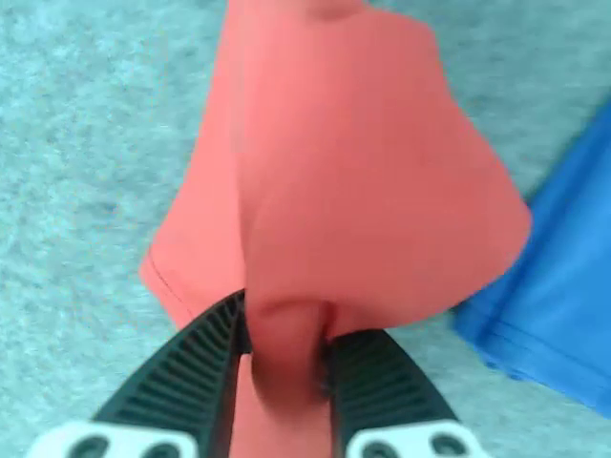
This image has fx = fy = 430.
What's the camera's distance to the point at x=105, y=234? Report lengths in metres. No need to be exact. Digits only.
0.23
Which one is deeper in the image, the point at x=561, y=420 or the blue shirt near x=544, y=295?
point at x=561, y=420
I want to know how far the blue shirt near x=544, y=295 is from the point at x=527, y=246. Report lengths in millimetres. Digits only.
25
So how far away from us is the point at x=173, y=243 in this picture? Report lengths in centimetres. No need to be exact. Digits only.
22
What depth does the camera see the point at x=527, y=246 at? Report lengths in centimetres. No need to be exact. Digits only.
22
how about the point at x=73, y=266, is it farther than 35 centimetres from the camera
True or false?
False.
